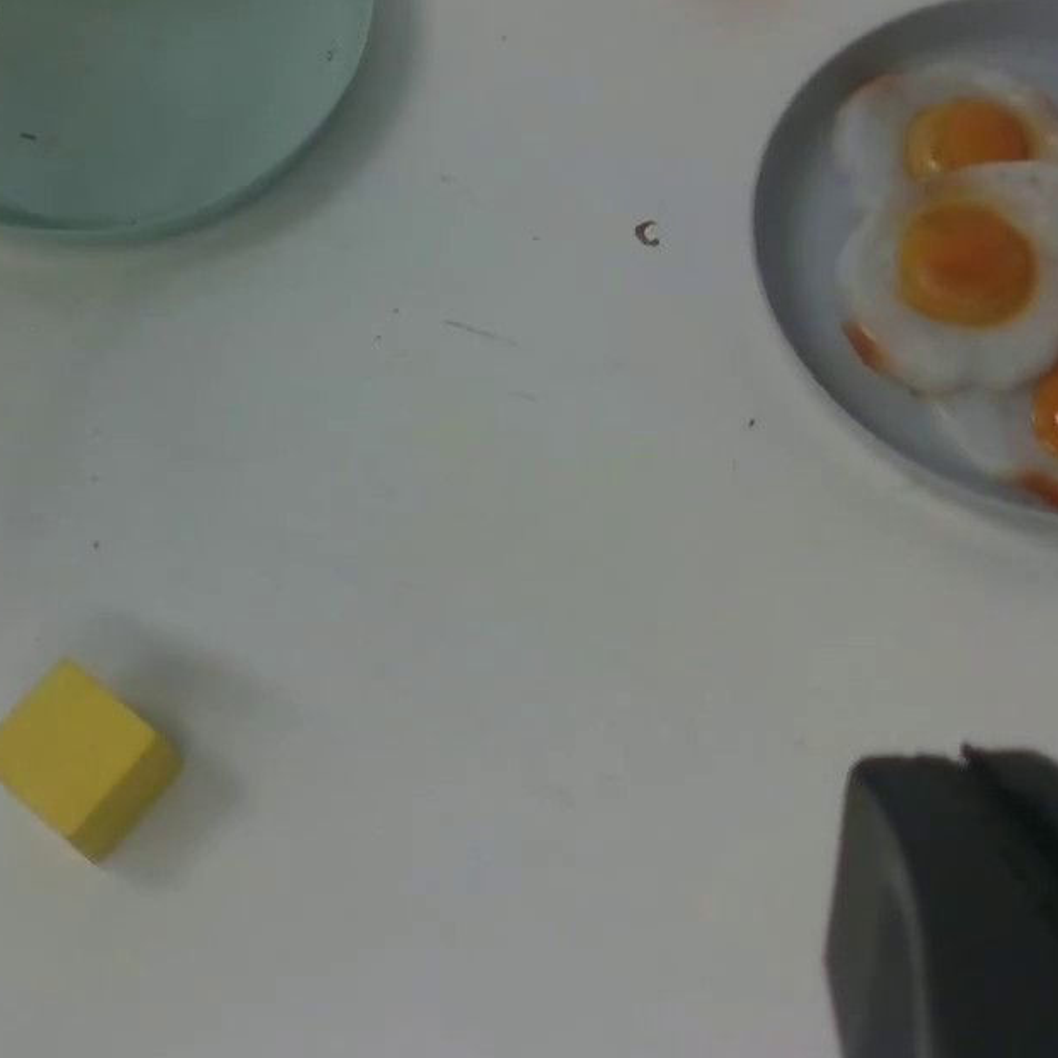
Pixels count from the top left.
Can you estimate how wide the yellow cube actually is? (in cm) No need to be exact. Spell it out.
four centimetres
